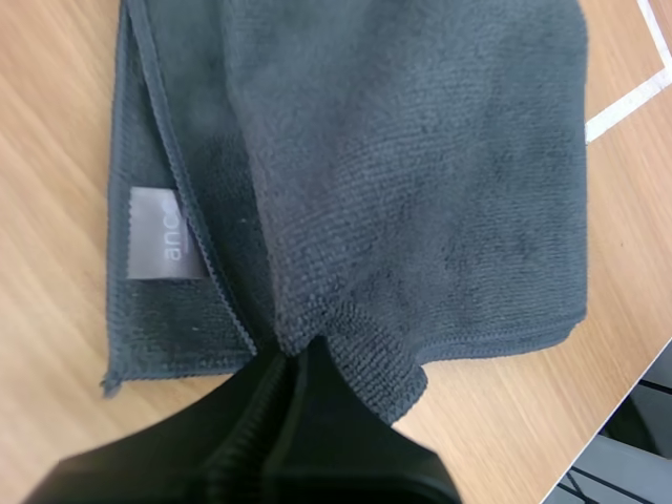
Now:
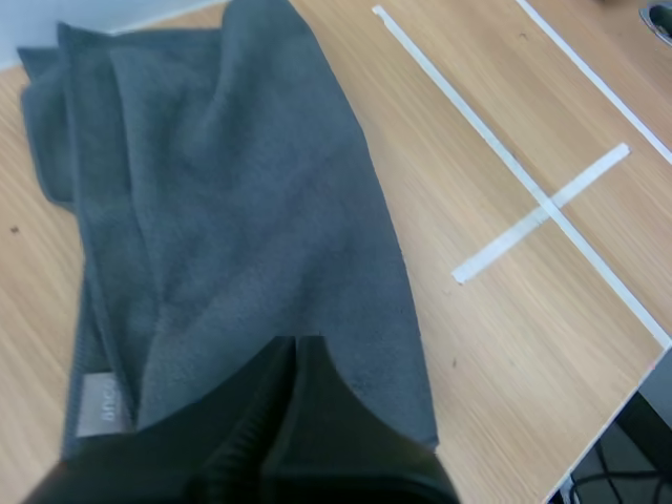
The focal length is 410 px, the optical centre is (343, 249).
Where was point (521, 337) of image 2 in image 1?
[632, 217]
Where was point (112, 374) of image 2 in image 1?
[175, 193]
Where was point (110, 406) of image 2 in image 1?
[175, 241]
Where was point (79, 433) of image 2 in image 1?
[131, 273]
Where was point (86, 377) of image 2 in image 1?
[136, 191]
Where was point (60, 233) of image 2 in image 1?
out of view
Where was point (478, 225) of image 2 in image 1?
[607, 76]
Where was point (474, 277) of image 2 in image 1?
[597, 140]
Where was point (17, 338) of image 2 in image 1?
[1, 114]
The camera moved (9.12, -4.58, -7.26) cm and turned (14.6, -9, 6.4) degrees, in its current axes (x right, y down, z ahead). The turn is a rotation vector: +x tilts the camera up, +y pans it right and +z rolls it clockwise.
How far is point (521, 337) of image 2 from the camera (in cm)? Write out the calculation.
Match in image 1: (632, 217)
Lens distortion: small
Without the rotation = (632, 217) rotated by (-14.6, 9, -6.4) degrees = (742, 284)
Disparity in x = 742 - 521 = 221 px
Pixels from centre = 742 - 343 = 399 px
Depth = (focal length * move right - pixels from centre * move ahead) / disparity = (410 * 9.12 - 399 * (-7.26)) / 221 = (3739.2 - (-2896.74)) / 221 = 6635.94 / 221 = 30.0 cm
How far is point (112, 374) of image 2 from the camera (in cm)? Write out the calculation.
Match in image 1: (175, 193)
Lens distortion: small
Without the rotation = (175, 193) rotated by (-14.6, 9, -6.4) degrees = (247, 313)
Disparity in x = 247 - 112 = 135 px
Pixels from centre = 247 - 343 = -96 px
Depth = (focal length * move right - pixels from centre * move ahead) / disparity = (410 * 9.12 - (-96) * (-7.26)) / 135 = (3739.2 - 696.96) / 135 = 3042.24 / 135 = 22.5 cm
